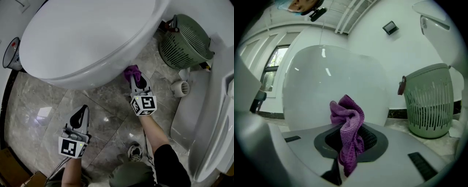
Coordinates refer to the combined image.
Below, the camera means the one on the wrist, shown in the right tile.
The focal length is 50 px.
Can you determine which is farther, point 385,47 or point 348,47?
point 348,47

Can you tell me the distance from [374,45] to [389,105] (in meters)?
0.869

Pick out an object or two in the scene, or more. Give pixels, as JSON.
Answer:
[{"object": "purple cloth", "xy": [348, 128]}]

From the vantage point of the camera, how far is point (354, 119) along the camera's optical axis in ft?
0.268

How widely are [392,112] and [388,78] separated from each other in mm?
374

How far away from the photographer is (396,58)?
1.404 ft

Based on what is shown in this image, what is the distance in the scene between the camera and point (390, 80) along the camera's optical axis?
527 millimetres

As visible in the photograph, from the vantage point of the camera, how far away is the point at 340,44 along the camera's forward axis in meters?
1.261

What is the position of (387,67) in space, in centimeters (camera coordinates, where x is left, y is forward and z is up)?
(-41.7, 54.9, 31.1)

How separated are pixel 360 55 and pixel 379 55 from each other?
456mm

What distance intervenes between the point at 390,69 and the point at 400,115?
49.2cm

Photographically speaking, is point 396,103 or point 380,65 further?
point 380,65

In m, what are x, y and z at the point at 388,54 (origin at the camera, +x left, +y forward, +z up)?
(-0.444, 0.498, 0.476)

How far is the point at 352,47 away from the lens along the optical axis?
1.180 meters

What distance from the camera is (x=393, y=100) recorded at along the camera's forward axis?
50.2 cm

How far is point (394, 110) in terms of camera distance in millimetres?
460

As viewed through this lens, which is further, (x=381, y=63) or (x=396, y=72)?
(x=381, y=63)

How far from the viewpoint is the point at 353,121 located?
3.14 inches
